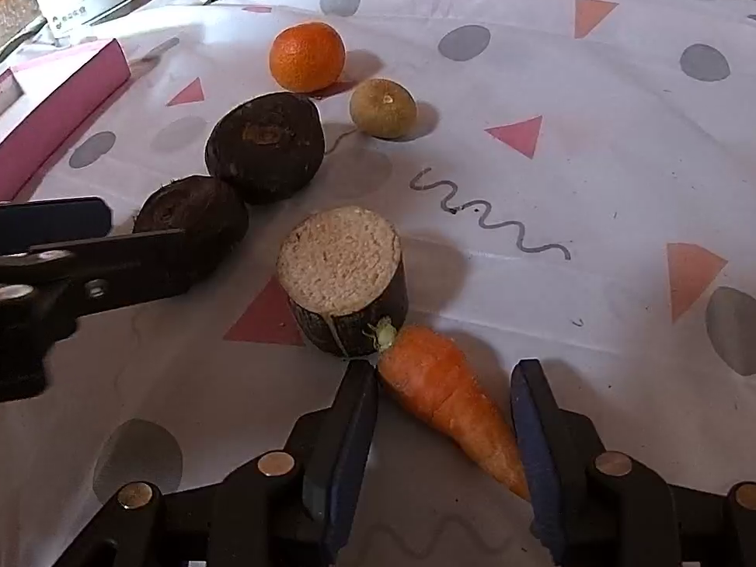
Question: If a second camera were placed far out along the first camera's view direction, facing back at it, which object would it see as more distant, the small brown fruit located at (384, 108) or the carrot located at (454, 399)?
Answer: the carrot

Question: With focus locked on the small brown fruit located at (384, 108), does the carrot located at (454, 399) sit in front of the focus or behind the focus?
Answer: in front of the focus

